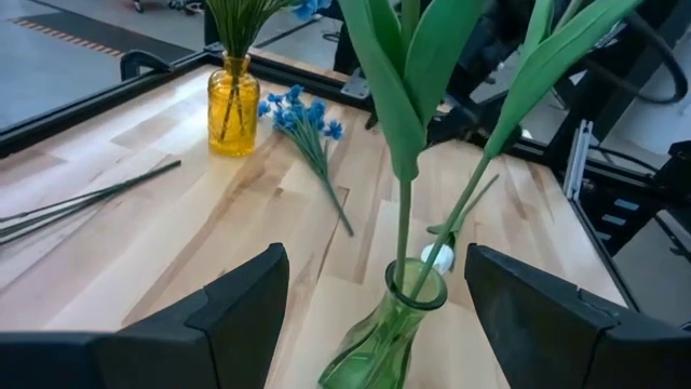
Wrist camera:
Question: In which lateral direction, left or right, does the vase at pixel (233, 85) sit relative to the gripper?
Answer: Left

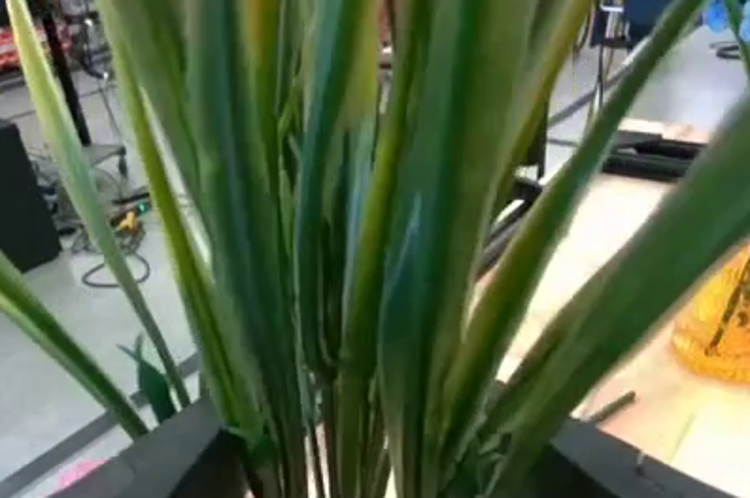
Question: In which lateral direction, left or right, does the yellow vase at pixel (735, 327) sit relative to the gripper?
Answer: Right

